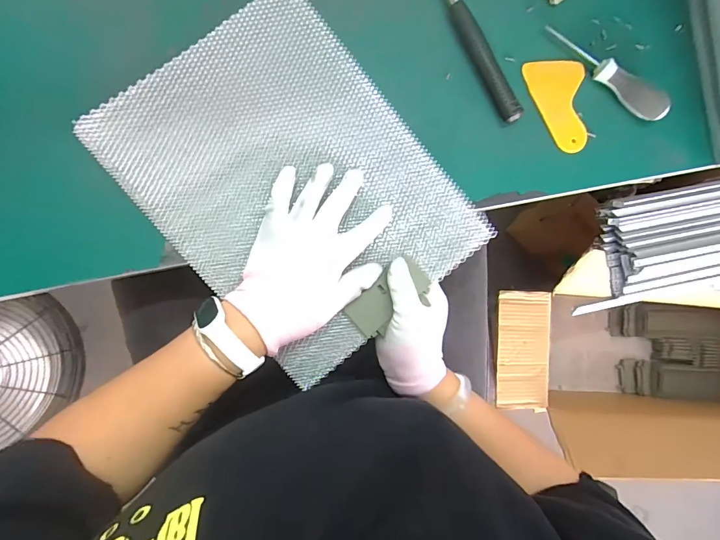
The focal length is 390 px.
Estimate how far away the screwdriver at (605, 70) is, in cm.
42.0
